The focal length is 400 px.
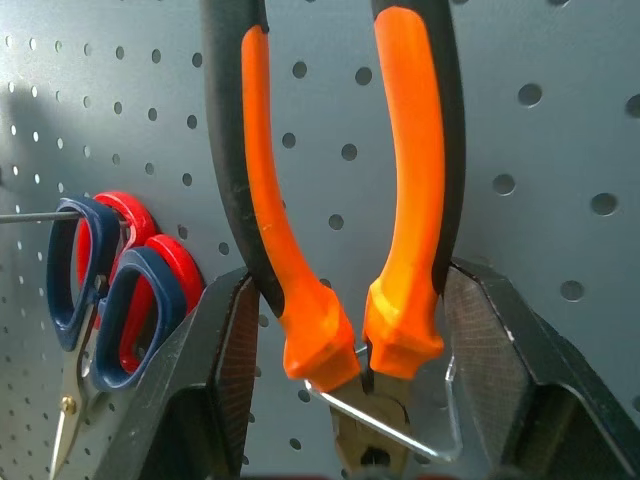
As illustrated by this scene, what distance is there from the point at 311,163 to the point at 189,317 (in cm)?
8.4

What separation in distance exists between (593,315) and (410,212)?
0.075m

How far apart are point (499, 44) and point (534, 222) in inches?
2.07

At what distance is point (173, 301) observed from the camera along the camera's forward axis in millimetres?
166

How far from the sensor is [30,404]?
11.26 inches

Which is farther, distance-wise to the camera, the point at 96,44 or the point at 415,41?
the point at 96,44

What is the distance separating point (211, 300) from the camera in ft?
0.263

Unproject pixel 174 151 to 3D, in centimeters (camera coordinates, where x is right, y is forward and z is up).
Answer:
(-6.4, 17.8, 4.0)

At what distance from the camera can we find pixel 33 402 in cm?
28.3

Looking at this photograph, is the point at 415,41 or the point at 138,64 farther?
the point at 138,64

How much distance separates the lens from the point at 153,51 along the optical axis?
0.569 ft

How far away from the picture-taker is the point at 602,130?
10.5 centimetres

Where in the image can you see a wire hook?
[382,426]

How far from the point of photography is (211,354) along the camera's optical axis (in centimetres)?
6.6

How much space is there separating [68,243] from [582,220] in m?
0.230

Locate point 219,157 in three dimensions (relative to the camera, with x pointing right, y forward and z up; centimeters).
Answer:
(-1.8, 7.4, 1.5)

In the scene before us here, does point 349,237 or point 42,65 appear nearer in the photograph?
point 349,237

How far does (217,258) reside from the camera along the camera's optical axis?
0.175 m
